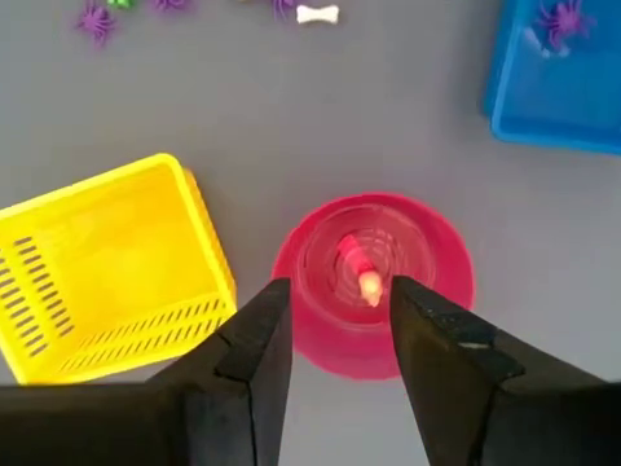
Of the two, the yellow tray at pixel (92, 264) and the blue tray at pixel (604, 71), which one is farther back?

The yellow tray

Find the depth of the point at (20, 88).

Approximately 27.0 cm

depth from camera for the pink bowl at pixel (375, 281)

Approximately 27.7 cm

What is the distance between the pink bowl at pixel (375, 281) and the blue tray at pixel (604, 71), measured point to point?

Approximately 18.4 cm

